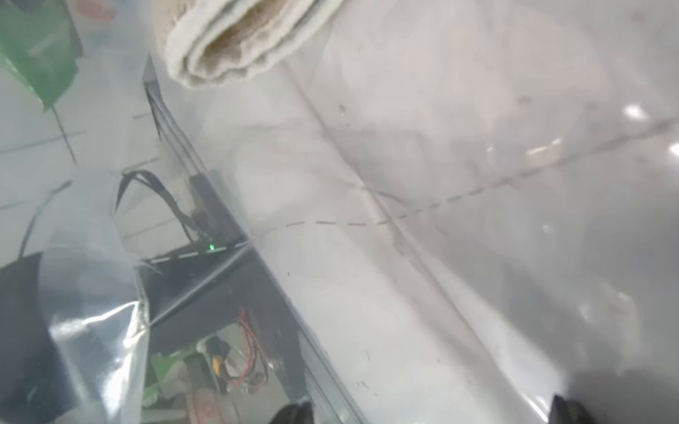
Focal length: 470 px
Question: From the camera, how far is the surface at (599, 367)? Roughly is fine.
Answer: 3in.

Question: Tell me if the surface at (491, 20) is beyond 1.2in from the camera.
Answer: Yes.

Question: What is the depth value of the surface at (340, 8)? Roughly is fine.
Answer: 4in.

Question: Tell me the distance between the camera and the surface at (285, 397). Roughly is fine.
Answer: 12in.

